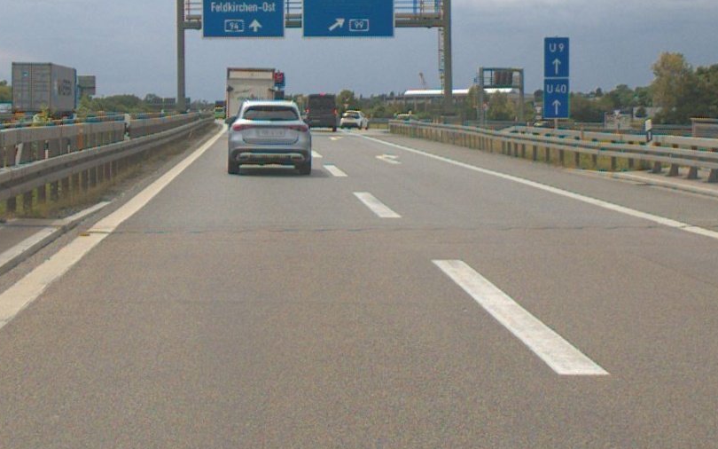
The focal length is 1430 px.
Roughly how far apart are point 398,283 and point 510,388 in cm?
439

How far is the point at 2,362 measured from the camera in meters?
8.49

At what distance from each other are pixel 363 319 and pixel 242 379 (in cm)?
233

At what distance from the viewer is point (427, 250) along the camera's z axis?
15001 mm

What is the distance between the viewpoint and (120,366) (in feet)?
27.7

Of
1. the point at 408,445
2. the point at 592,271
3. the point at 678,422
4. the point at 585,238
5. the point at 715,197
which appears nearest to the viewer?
the point at 408,445

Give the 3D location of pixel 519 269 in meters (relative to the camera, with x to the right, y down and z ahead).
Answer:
(1.50, 0.39, 13.58)

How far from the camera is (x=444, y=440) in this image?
6738 millimetres

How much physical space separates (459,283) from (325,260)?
2.12m

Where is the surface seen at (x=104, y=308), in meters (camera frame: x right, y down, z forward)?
(-1.89, 0.59, 10.62)

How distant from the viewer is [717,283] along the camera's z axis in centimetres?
1271

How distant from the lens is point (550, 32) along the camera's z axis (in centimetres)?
4672

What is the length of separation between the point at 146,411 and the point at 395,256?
24.3 ft

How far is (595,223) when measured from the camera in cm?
1899

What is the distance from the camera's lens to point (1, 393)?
757 cm

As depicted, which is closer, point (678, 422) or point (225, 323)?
point (678, 422)

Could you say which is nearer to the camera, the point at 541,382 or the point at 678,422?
the point at 678,422

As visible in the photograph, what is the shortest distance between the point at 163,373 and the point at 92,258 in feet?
20.2

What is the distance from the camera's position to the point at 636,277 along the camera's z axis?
512 inches

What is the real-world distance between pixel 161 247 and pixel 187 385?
7311 millimetres

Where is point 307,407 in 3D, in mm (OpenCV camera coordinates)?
(-265, 874, 7308)

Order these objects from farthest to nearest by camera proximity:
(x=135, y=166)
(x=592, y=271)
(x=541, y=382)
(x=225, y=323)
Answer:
(x=135, y=166), (x=592, y=271), (x=225, y=323), (x=541, y=382)

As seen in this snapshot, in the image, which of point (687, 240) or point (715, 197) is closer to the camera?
point (687, 240)
